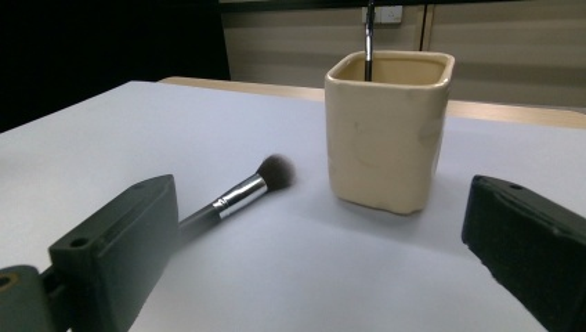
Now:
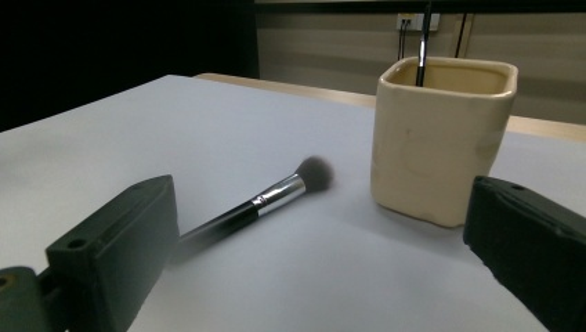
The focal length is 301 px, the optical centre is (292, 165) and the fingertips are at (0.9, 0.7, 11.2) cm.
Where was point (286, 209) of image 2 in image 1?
[249, 209]
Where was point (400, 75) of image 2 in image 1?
[349, 70]
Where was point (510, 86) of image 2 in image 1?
[446, 75]
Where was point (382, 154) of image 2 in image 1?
[335, 148]
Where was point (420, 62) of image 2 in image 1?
[367, 56]
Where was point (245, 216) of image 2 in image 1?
[208, 219]
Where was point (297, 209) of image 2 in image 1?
[260, 208]
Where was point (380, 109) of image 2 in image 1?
[329, 106]
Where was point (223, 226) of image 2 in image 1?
[186, 230]
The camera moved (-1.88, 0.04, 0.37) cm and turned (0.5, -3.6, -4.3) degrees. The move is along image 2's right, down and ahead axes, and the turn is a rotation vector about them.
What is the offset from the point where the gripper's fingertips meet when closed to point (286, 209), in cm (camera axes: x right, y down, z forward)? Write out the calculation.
Match in image 1: (249, 209)
Lens distortion: small
Without the rotation = (249, 209) rotated by (-0.5, 3.6, 4.3) degrees = (265, 209)
Parallax in x = 265 - 286 = -21 px
Pixels from centre = 265 - 292 = -27 px
Depth = (focal length * move right - pixels from centre * move ahead) / parallax = (301 * (-1.88) - (-27) * 0.37) / (-21) = (-565.88 - (-9.99)) / (-21) = -555.89 / (-21) = 26.5 cm
Right of the camera = (x - centre x) * depth / focal length = (286 - 292) * 26.5 / 301 = -0.5 cm
Down from the camera = (y - centre y) * depth / focal length = (209 - 165) * 26.5 / 301 = 3.9 cm
Offset = (right, down, depth) - fingertips = (-0.5, 3.9, 26.5) - (0.9, 0.7, 11.2) = (-1.4, 3.2, 15.3) cm
Between the fingers? no
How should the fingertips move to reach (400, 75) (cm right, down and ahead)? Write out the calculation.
Match in image 1: (349, 70)
Lens distortion: small
Without the rotation = (349, 70) rotated by (-0.5, 3.6, 4.3) degrees = (376, 77)
Parallax in x = 376 - 400 = -24 px
Pixels from centre = 376 - 292 = 84 px
Depth = (focal length * move right - pixels from centre * move ahead) / parallax = (301 * (-1.88) - 84 * 0.37) / (-24) = (-565.88 - 31.08) / (-24) = -596.96 / (-24) = 24.9 cm
Right of the camera = (x - centre x) * depth / focal length = (400 - 292) * 24.9 / 301 = 8.9 cm
Down from the camera = (y - centre y) * depth / focal length = (75 - 165) * 24.9 / 301 = -7.4 cm
Offset = (right, down, depth) - fingertips = (8.9, -7.4, 24.9) - (0.9, 0.7, 11.2) = (8.0, -8.1, 13.7) cm
Between the fingers? no
